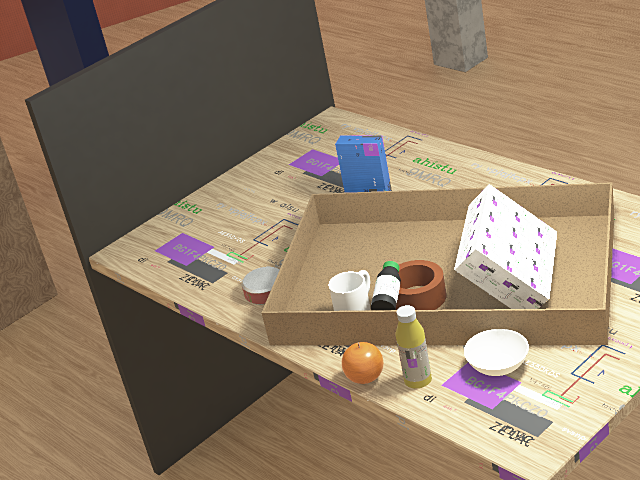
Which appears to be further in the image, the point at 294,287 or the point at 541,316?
the point at 294,287

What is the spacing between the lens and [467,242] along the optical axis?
2144 millimetres

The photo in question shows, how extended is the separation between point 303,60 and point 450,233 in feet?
2.25

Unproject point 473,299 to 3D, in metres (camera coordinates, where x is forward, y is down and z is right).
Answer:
(2.220, 0.108, 0.280)

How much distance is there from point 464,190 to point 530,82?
78.10 inches

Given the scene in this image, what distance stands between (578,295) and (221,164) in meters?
0.96

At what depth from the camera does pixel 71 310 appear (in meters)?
3.60

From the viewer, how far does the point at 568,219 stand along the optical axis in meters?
2.38

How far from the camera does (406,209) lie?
246.4cm

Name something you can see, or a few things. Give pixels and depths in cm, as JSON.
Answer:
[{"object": "bowl", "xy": [496, 351], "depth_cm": 207.9}]

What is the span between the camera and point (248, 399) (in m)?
3.07

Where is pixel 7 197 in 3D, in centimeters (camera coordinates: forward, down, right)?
(346.1, -12.1, -88.7)

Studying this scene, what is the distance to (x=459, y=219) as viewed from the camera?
2.45 metres

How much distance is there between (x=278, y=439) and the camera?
295.7 centimetres

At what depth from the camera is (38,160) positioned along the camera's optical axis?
447.6 cm

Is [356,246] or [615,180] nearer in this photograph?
[356,246]

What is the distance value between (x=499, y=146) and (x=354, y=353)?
202.9cm

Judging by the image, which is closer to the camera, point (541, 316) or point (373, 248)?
point (541, 316)
